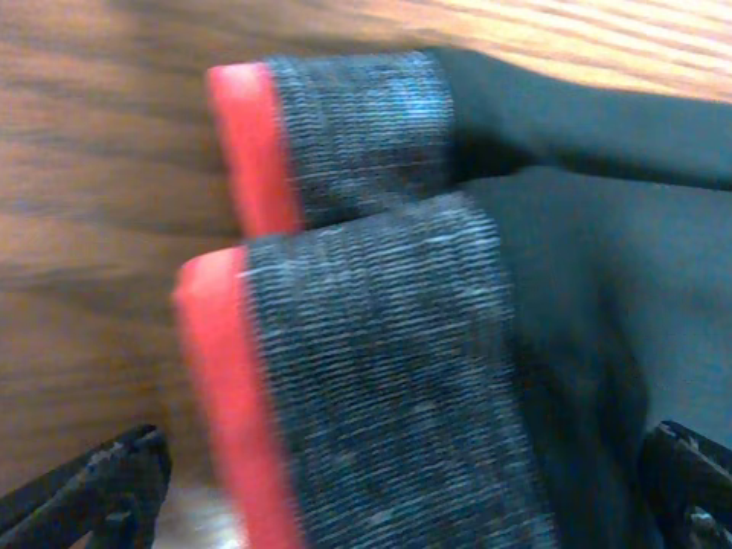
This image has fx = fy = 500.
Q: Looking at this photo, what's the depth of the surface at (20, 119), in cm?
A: The depth is 10.0 centimetres.
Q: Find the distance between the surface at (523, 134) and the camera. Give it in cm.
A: 12.7 centimetres.
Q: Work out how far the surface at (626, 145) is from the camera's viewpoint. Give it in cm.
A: Somewhere near 14.2 centimetres.
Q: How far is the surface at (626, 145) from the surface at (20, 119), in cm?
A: Best guess: 15.0 centimetres.
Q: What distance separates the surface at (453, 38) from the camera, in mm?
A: I'd estimate 132 millimetres.
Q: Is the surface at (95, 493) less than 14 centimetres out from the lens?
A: Yes
